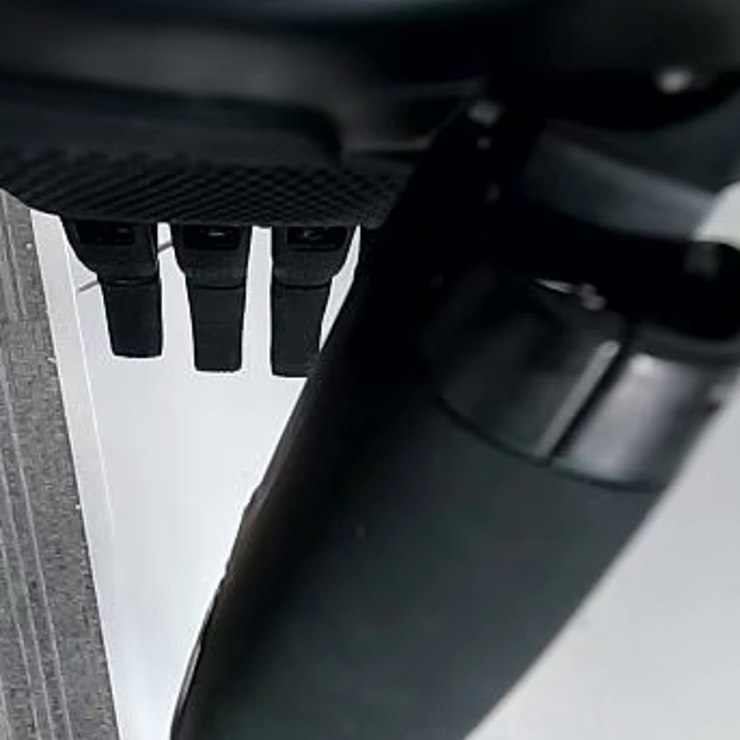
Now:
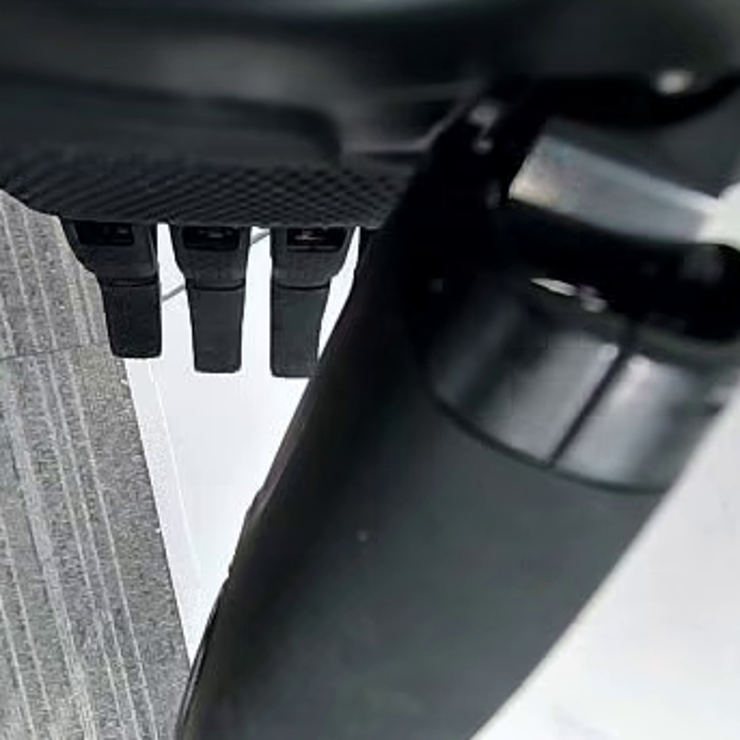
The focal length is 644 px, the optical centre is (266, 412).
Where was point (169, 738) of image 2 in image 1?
[79, 710]
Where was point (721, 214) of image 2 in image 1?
hidden
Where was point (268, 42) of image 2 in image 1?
on the gripper
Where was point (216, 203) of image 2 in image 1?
on the gripper
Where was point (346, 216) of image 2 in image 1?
on the gripper
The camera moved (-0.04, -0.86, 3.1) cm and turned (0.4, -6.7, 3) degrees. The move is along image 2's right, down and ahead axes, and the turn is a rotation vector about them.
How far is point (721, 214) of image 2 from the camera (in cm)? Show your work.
In image 1: hidden, so can't triangulate
Estimated depth ~ 14.1 cm
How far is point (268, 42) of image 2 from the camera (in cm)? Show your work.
In image 1: it moves with the camera, so can't triangulate
Estimated depth ~ 4.5 cm
